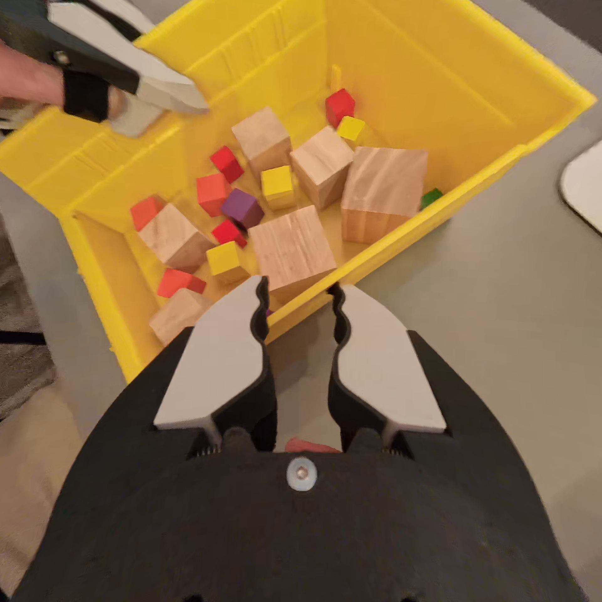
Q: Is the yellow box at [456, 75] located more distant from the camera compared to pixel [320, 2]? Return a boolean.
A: false
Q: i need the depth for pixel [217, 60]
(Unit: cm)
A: roughly 19.2 cm
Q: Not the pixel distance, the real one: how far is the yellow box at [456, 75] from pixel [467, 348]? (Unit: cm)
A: roughly 18.1 cm
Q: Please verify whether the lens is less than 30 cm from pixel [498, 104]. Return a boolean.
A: true
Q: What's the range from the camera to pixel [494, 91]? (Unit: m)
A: roughly 0.140 m
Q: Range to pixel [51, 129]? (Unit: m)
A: roughly 0.172 m
